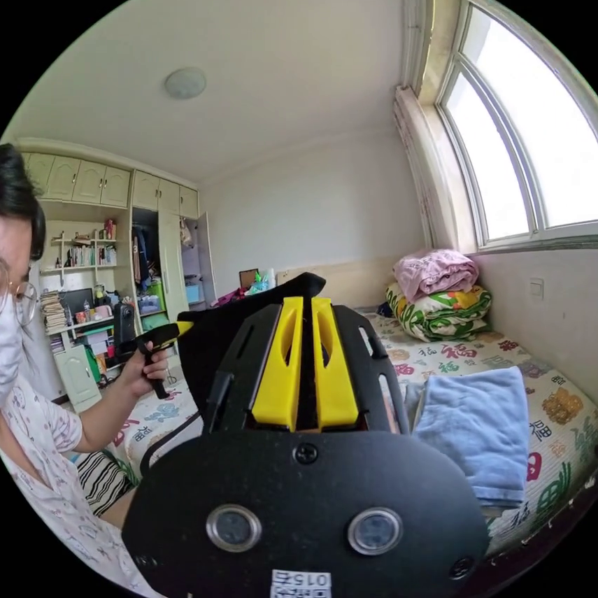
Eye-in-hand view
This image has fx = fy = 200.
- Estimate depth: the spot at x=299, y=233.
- ~2.654 m
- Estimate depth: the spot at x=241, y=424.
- ~0.056 m
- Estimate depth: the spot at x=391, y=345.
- ~1.243 m
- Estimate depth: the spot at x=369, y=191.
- ~2.264 m
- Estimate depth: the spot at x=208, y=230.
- ~3.168 m
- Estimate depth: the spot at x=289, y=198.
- ~2.634 m
